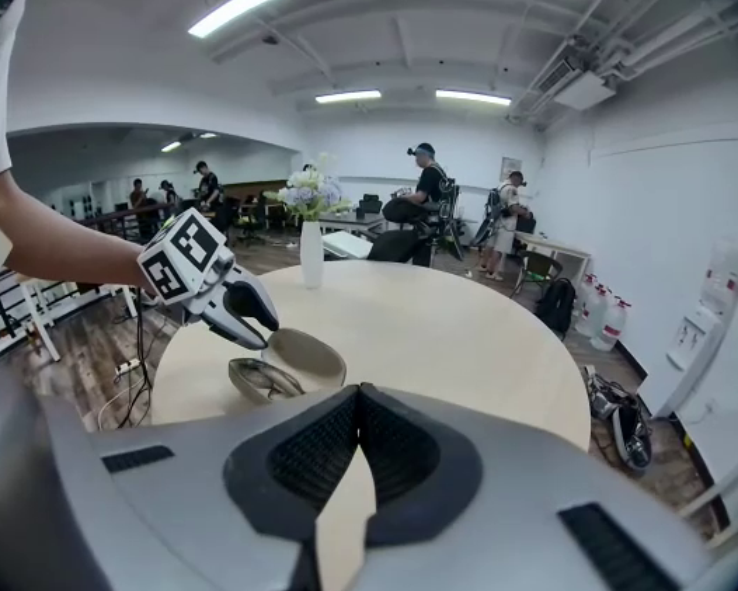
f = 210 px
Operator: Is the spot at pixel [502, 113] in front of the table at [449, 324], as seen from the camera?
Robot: No
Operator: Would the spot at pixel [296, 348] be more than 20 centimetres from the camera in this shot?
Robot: Yes
